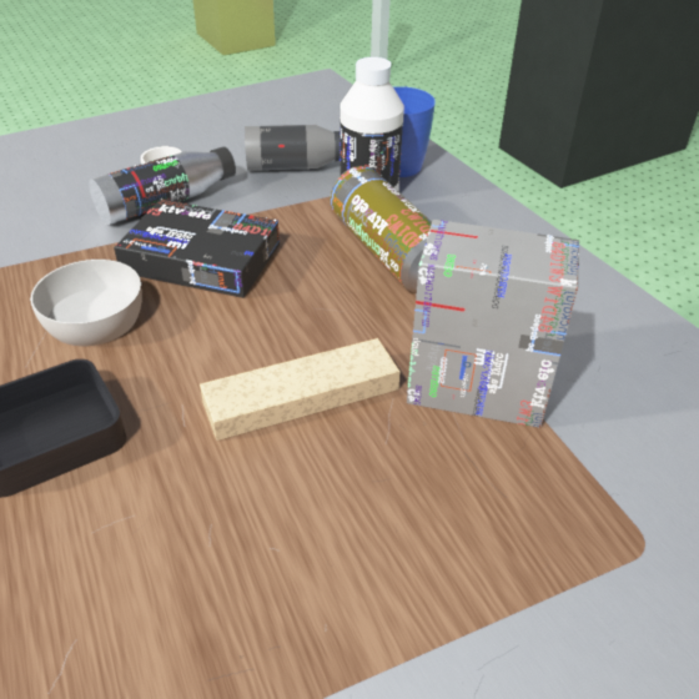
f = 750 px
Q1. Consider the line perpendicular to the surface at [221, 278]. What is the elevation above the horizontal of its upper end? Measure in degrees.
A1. 0°.

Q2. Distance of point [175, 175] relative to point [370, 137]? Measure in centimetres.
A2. 18.2 cm.

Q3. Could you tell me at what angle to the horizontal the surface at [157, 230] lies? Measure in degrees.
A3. 0°.

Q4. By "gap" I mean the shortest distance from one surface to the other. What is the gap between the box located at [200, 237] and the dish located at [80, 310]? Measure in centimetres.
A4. 1.9 cm.

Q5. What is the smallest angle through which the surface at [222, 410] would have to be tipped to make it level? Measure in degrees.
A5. 0°.

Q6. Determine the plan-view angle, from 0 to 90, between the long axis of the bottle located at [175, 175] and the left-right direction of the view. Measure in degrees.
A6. 37°.

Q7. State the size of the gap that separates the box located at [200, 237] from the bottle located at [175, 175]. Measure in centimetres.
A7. 1.4 cm.

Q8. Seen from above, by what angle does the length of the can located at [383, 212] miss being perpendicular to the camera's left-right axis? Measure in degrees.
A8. 28°.

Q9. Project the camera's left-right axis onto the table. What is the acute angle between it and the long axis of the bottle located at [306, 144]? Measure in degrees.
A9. 5°.

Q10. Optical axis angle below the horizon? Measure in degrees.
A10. 42°.

